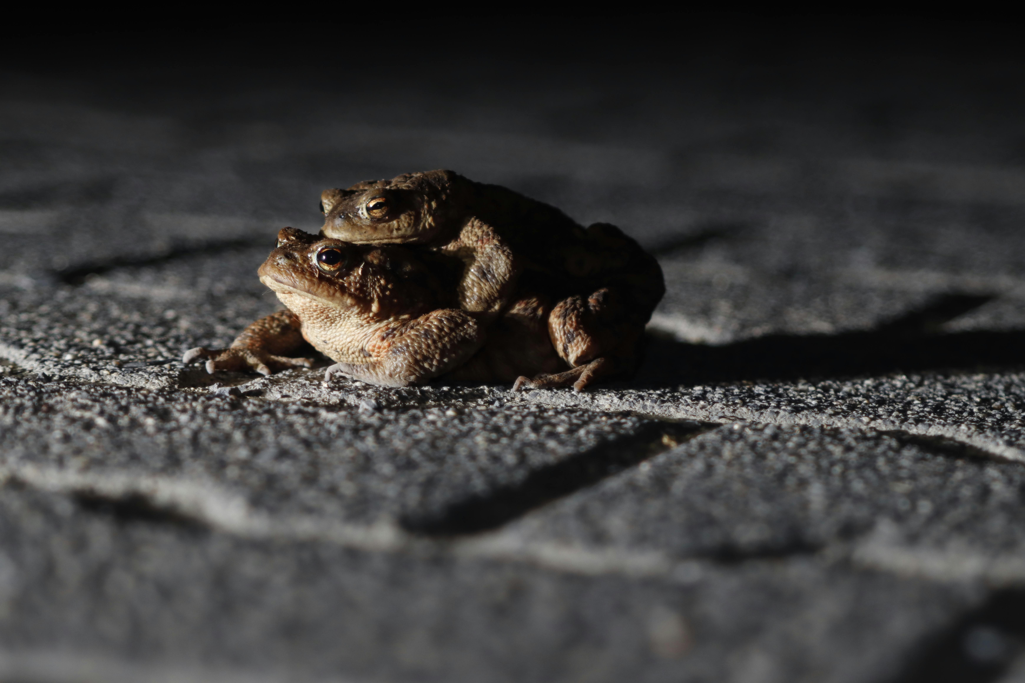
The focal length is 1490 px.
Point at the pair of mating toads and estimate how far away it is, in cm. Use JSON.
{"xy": [451, 290], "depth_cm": 30.8}
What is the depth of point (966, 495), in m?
0.254
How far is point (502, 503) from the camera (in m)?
0.248
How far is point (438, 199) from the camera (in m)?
0.303
